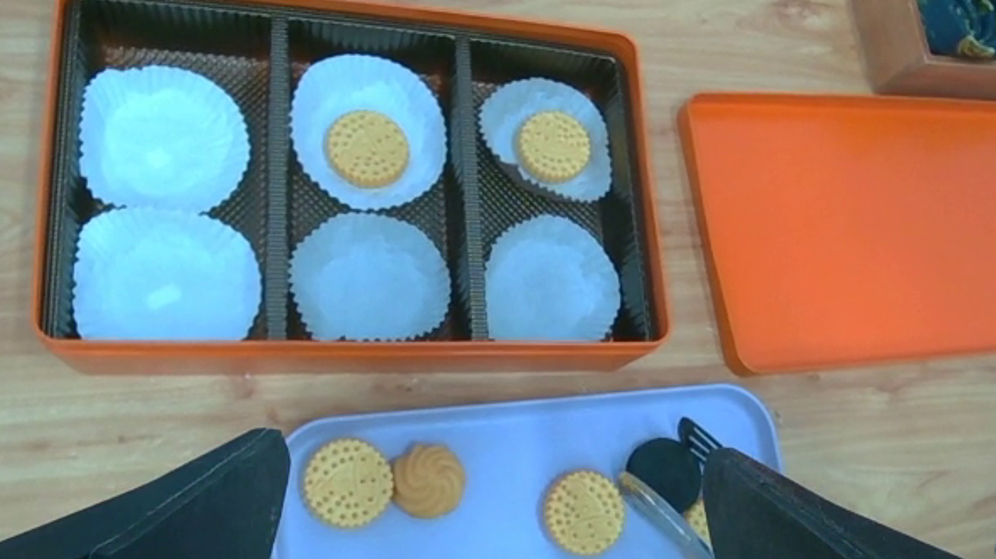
The separation between the fingertips and the orange box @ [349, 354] measures two hundred thirty-one millimetres.
